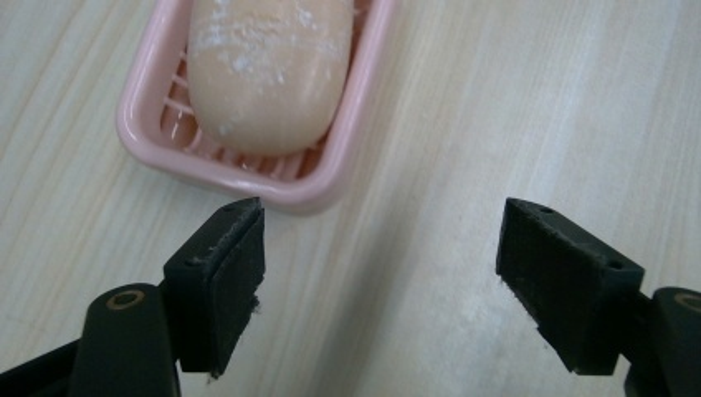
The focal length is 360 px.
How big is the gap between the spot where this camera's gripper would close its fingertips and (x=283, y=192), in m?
0.035

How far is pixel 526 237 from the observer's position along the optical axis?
0.285ft

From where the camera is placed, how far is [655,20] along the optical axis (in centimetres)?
16.4

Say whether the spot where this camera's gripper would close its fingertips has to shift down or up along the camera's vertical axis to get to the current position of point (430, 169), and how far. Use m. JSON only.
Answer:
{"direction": "up", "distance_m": 0.020}

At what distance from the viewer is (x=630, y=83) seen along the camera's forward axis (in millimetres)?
160

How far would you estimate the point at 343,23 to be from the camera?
0.400ft

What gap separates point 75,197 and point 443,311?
0.547ft

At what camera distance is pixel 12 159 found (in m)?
0.160

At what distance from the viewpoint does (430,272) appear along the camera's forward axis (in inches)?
5.93

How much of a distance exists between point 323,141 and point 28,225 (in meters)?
0.137

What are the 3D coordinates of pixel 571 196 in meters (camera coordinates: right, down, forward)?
(0.095, -0.001, 0.154)

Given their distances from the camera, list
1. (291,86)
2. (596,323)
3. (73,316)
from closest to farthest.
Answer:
(596,323), (291,86), (73,316)

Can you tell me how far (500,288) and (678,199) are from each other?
0.087 m

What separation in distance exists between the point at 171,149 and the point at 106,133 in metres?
0.057

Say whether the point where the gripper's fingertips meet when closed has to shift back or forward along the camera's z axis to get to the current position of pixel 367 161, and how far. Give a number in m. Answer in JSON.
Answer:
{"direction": "forward", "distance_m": 0.043}

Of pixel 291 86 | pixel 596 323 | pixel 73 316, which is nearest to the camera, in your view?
pixel 596 323

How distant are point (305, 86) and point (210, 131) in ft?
0.119

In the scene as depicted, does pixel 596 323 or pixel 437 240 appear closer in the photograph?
pixel 596 323

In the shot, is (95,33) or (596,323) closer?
(596,323)

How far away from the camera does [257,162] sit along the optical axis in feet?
0.444

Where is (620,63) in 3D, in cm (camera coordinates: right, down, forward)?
(12.3, -6.1, 16.2)

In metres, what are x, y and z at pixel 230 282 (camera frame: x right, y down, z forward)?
(-0.025, 0.017, 0.074)

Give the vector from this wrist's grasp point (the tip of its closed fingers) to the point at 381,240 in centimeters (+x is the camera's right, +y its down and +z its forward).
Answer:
(0.3, 1.0, 3.9)

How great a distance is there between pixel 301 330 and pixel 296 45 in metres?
0.109

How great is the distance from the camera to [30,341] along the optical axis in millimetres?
149

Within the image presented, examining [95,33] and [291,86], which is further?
[95,33]

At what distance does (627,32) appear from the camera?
164 millimetres
